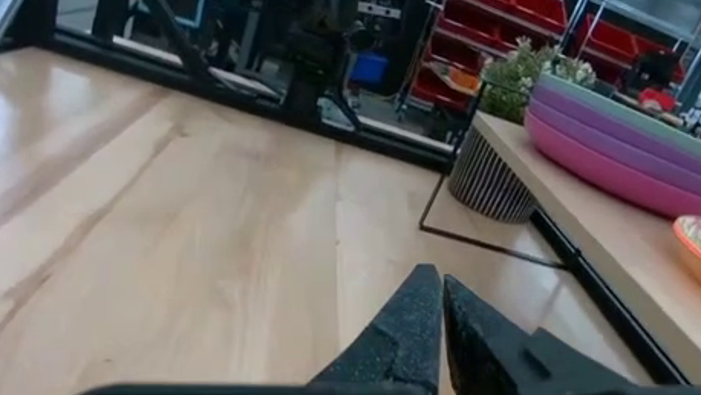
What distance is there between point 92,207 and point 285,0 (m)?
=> 0.289
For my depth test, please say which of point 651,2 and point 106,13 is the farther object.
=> point 651,2
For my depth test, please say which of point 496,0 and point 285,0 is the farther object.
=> point 496,0
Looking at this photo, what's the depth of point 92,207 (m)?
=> 0.397
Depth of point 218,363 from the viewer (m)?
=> 0.297
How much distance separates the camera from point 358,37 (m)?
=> 0.574
